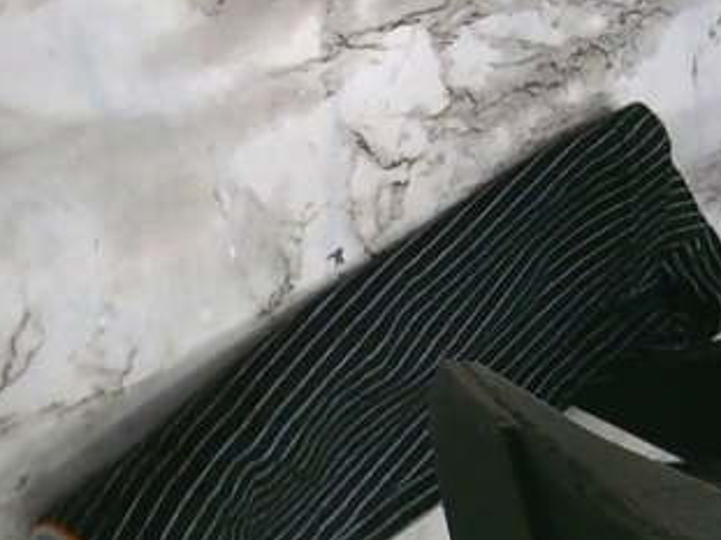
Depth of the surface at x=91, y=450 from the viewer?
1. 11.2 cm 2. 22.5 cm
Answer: 2.
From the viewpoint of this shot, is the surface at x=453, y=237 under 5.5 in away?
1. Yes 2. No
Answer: 2.
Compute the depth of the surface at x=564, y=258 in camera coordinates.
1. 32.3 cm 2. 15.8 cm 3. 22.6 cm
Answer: 1.
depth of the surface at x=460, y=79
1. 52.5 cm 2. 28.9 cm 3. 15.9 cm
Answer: 2.
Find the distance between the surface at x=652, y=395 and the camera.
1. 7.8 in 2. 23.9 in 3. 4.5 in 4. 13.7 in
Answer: 4.
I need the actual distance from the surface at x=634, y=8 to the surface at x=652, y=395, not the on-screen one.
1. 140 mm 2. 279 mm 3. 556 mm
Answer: 1.
